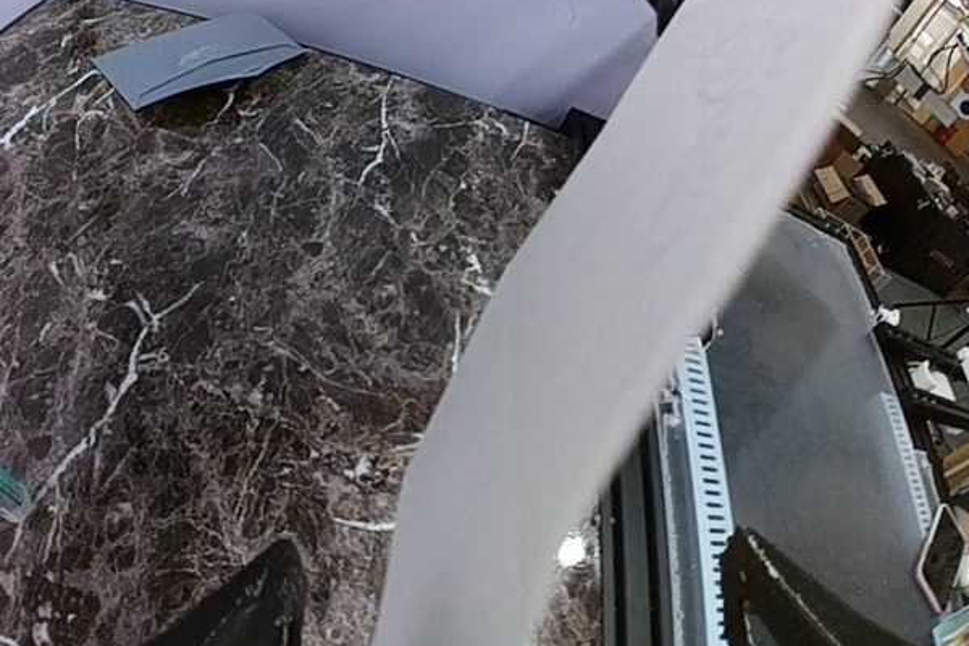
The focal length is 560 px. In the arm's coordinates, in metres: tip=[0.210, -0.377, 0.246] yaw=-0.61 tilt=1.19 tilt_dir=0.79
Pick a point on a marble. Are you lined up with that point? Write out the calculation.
Marble: pixel (249, 270)
Going straight down, the gripper lands at: (349, 641)
Gap right in the image ≈ -0.110 m
Gap up in the image ≈ 0.236 m
Image right, in the arm's axes = (cos(yaw), sin(yaw)) = (cos(-0.61), sin(-0.61)) = (0.820, -0.573)
Image up, in the arm's axes = (-sin(yaw), cos(yaw)) = (0.573, 0.820)
Move = gap right × image right + gap up × image up = -0.110 × (0.820, -0.573) + 0.236 × (0.573, 0.820) = (0.045, 0.257) m
Target = tip + move = (0.210, -0.377) + (0.045, 0.257) = (0.255, -0.120) m
Length of the move = √(0.045² + 0.257²) = 0.261 m
Lined up (within 0.02 m)? 0.261 ≥ 0.02, so no
